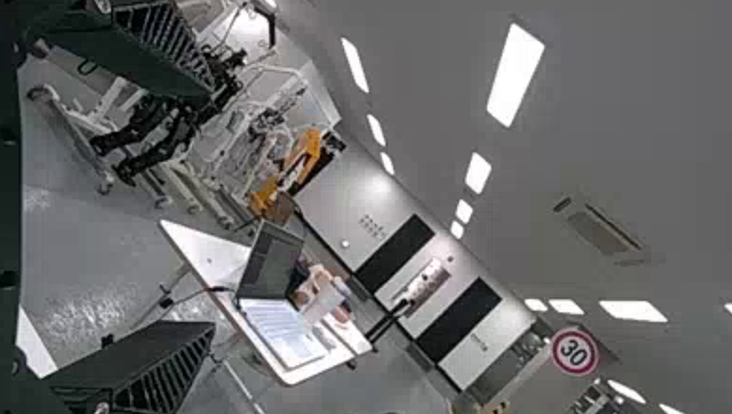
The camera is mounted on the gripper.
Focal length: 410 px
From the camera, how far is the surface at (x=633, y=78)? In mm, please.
2287 mm
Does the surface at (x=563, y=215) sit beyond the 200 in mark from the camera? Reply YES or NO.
NO
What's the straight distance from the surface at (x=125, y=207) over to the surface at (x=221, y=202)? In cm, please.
216.1 cm
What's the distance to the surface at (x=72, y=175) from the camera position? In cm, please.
257.9 cm
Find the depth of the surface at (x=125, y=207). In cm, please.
284.8 cm
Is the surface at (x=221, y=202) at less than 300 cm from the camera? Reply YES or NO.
NO
